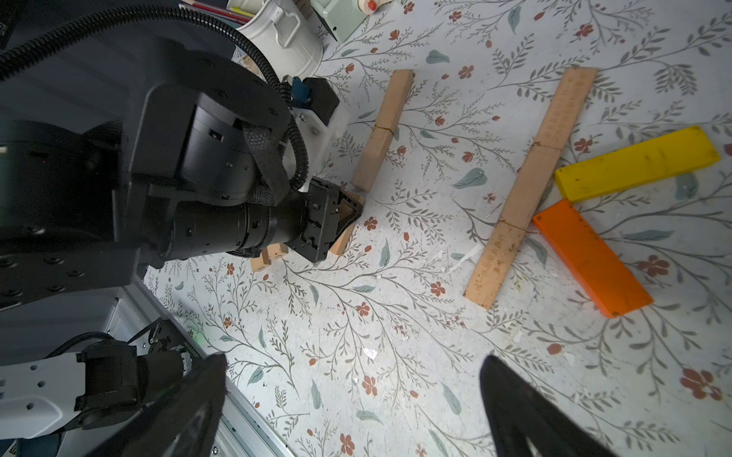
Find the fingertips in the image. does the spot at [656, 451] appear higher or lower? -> The spot at [656, 451] is lower in the image.
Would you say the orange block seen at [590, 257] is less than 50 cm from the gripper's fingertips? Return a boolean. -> true
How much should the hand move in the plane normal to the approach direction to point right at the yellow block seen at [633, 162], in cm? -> Go 22.3 cm to the right and 3.7 cm up.
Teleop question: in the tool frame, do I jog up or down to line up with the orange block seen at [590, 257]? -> It's down.
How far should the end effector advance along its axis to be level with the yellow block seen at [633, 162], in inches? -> I'd say 5.7 in.
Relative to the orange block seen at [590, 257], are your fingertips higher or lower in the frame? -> The fingertips are lower in the frame.
